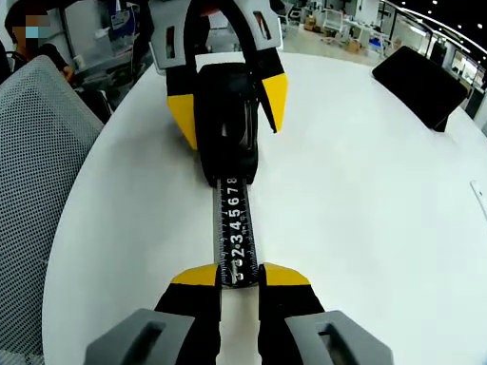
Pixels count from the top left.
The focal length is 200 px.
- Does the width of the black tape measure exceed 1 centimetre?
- yes
